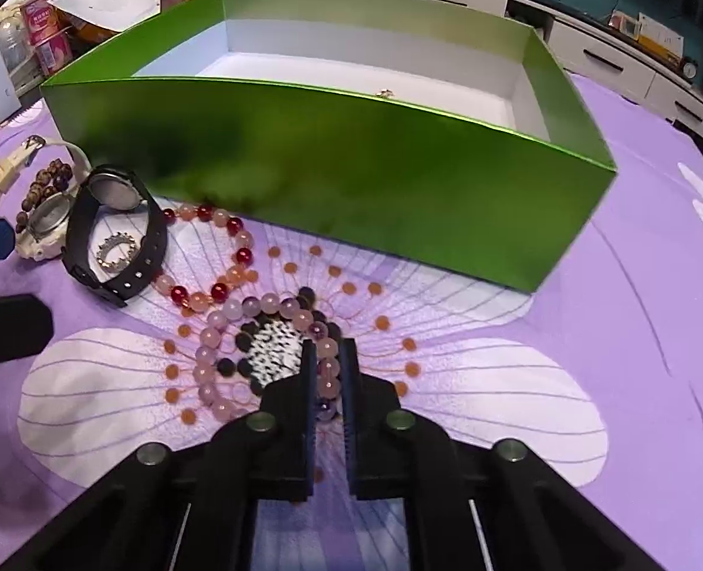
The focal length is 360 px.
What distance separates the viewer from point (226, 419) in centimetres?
11.7

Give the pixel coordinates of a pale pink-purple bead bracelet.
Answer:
(242, 347)

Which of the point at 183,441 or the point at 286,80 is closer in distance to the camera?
the point at 183,441

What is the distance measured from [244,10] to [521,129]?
25.8 centimetres

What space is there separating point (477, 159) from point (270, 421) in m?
0.098

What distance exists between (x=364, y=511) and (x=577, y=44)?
1.912 metres

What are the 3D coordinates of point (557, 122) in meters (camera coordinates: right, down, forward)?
(0.108, -0.081, 0.150)

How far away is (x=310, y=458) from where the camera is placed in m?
0.077

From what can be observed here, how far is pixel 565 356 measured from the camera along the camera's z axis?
0.138 metres

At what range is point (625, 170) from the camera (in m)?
0.228

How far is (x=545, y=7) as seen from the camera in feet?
3.581

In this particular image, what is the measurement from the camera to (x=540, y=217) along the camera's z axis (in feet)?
0.385

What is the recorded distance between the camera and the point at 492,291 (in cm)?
15.4

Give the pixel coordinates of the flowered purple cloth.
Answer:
(659, 289)

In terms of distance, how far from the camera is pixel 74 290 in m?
0.137

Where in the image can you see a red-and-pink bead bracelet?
[213, 259]

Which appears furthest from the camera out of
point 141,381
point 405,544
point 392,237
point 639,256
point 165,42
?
point 165,42

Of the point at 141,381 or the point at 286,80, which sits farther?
the point at 286,80

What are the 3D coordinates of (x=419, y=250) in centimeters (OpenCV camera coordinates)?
(2.9, -1.5, 15.2)

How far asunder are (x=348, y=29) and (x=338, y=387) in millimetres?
276
